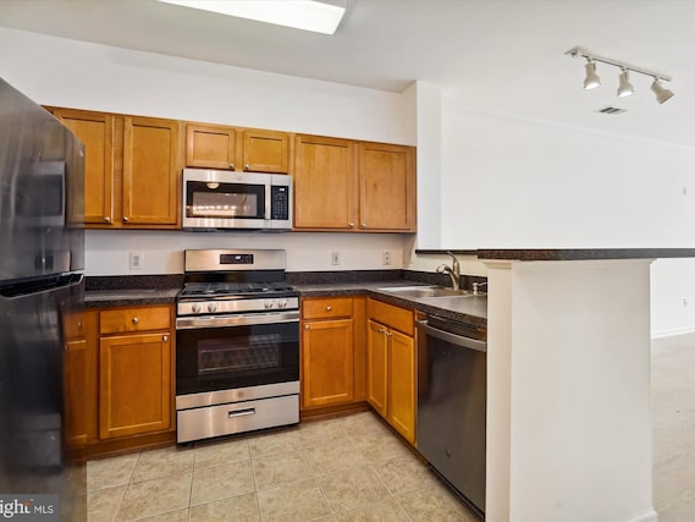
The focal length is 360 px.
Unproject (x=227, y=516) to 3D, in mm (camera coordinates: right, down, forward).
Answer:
(-539, 1158, 1679)

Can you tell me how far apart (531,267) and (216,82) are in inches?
107

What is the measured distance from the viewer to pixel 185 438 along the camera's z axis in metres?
2.28

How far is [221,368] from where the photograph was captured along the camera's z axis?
234cm

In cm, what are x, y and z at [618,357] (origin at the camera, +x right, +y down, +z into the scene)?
(112, 40, 144)

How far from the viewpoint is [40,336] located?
109 centimetres

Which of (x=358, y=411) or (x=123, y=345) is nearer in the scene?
(x=123, y=345)

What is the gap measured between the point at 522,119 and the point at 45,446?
14.5ft

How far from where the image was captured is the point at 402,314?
2.13m

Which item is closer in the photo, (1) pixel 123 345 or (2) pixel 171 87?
(1) pixel 123 345

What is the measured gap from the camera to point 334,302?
2604 millimetres

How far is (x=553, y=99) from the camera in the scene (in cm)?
342

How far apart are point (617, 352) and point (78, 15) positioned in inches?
136

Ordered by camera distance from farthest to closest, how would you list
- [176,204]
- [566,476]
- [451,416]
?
[176,204] > [451,416] > [566,476]

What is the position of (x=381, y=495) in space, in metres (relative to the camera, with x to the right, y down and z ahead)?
(0.17, 1.15, 1.78)

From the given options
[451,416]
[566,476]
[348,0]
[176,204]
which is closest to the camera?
[566,476]

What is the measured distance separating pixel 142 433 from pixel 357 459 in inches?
51.3

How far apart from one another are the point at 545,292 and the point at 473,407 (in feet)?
1.93

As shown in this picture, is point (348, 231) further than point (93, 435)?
Yes

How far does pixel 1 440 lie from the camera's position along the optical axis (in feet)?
3.01

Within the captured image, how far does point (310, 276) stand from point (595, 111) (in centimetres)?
345

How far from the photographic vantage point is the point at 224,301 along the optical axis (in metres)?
2.32

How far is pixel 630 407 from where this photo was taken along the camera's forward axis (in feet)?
4.82
